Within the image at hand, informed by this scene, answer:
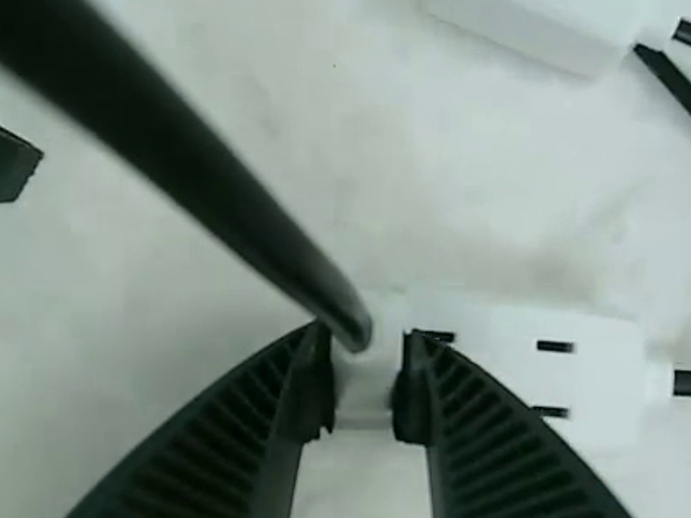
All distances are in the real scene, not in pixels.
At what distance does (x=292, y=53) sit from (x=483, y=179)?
0.053 meters

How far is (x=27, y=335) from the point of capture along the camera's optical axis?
0.160 m

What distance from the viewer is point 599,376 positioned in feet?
0.428

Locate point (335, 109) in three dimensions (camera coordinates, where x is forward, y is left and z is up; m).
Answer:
(0.167, 0.002, 0.034)

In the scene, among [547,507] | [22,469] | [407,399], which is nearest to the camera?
[547,507]

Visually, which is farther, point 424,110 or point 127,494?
point 424,110

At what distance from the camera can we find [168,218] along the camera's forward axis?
0.536 ft

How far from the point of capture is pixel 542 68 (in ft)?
0.546

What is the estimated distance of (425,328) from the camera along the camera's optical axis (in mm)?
132

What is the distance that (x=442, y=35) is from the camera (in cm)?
17.0

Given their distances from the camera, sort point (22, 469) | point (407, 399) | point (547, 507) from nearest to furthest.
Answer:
point (547, 507) < point (407, 399) < point (22, 469)

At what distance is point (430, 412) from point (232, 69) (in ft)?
0.315

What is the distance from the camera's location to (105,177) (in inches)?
6.56

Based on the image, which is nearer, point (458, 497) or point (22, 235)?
point (458, 497)

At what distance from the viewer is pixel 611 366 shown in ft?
0.429

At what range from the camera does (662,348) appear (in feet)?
0.489

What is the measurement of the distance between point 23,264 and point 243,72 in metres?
0.063

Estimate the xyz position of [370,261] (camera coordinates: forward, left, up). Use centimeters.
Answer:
(15.8, -0.5, -0.1)

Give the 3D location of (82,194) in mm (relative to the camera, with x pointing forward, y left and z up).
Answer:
(166, 57, 14)

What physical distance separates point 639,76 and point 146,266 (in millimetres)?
117

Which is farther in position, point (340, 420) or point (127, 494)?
point (340, 420)

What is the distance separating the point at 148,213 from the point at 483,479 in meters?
0.100
